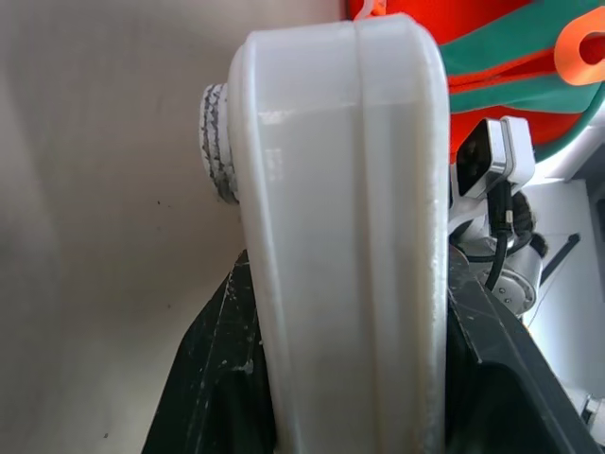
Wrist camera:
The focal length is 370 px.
What's the depth to point x=237, y=339?

roughly 6.1 cm

What's the depth to the small ribbed round knob seen at x=216, y=144?

roughly 6.5 cm

What's the depth to point x=266, y=42?

roughly 6.1 cm

What's the depth to point x=520, y=265?

roughly 29.6 cm

